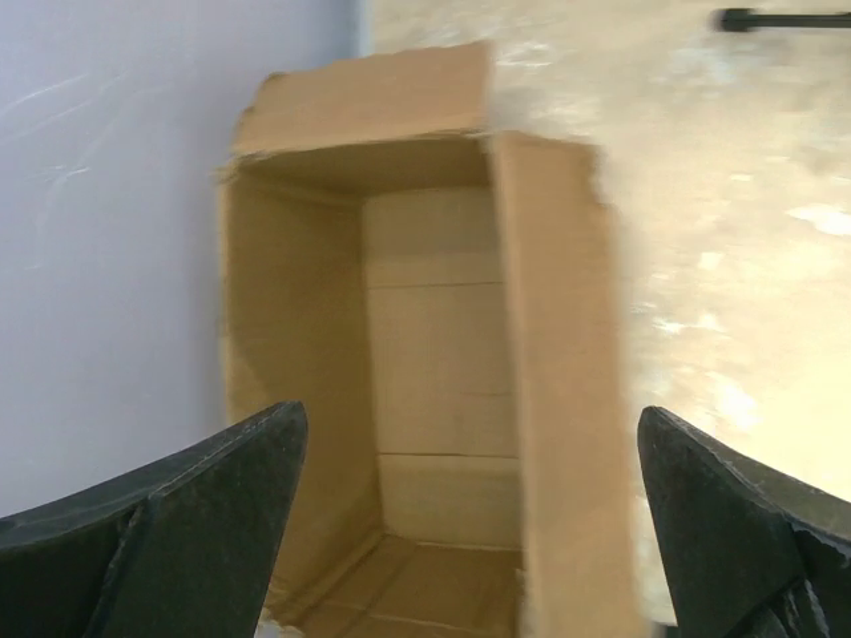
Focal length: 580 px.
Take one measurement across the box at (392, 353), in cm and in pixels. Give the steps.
Real span ≈ 18.7 cm
Edge pixels: (224, 369), (616, 334)
Span in pixels = sqrt((616 - 224)^2 + (369 - 334)^2) = 394 px
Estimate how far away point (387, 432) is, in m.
0.404
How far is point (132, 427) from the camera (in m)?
0.241
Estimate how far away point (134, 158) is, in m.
0.244
